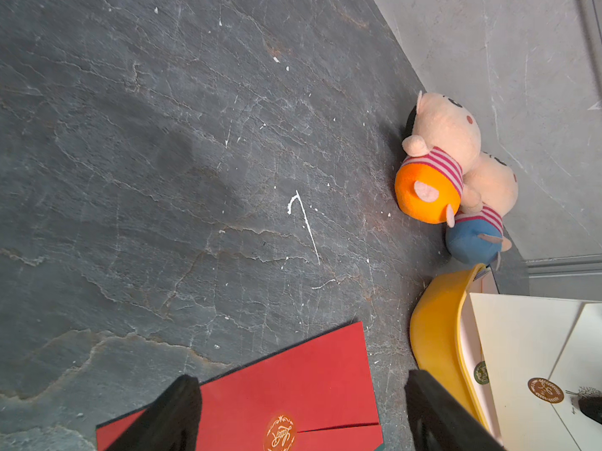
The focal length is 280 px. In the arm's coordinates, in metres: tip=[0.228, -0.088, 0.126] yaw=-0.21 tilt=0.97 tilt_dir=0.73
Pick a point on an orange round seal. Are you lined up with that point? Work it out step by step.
Orange round seal: pixel (544, 389)
Spot straight below the gripper: (183, 355)
Error right in the image ≈ 0.335 m
Error up in the image ≈ -0.048 m
Image right, in the arm's axes = (cos(yaw), sin(yaw)) = (cos(-0.21), sin(-0.21)) = (0.978, -0.208)
Image up, in the arm's axes = (-sin(yaw), cos(yaw)) = (0.208, 0.978)
Move = error right × image right + error up × image up = 0.335 × (0.978, -0.208) + (-0.048) × (0.208, 0.978) = (0.318, -0.117) m
New position = tip + move = (0.228, -0.088) + (0.318, -0.117) = (0.546, -0.205) m
Length of the move = √(0.318² + (-0.117)²) = 0.339 m
Lined up (within 0.02 m)? 0.339 ≥ 0.02, so no
